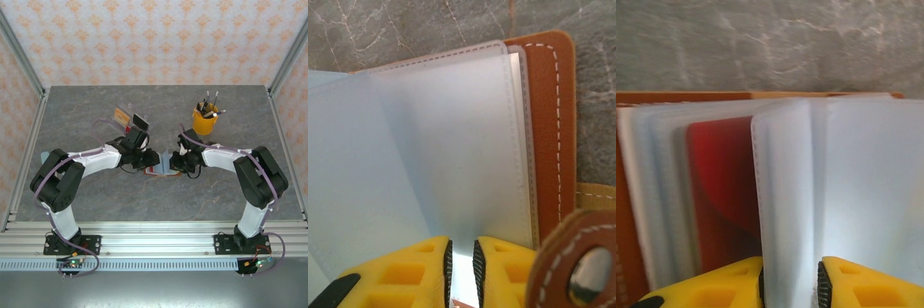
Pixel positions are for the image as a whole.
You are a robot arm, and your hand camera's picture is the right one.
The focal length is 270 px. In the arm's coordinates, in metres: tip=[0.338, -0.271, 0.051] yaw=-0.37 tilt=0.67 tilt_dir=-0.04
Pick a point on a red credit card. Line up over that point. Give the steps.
Red credit card: at (721, 188)
Spot straight below the gripper: (743, 228)
Offset right in the picture ~ -0.016 m
Offset up in the picture ~ 0.028 m
Picture right, in the arm's axes = (cos(yaw), sin(yaw)) = (cos(-0.37), sin(-0.37)) = (0.932, -0.362)
Picture up, in the arm's axes = (-sin(yaw), cos(yaw)) = (0.362, 0.932)
Move = offset right * picture right + offset up * picture up = -0.016 * (0.932, -0.362) + 0.028 * (0.362, 0.932) = (-0.005, 0.032) m
New position = tip + move = (0.338, -0.271) + (-0.005, 0.032) = (0.333, -0.239) m
Length of the move = sqrt((-0.005)**2 + 0.032**2) = 0.032 m
Lined up to begin with (within 0.02 m)? 0.032 >= 0.02, so no
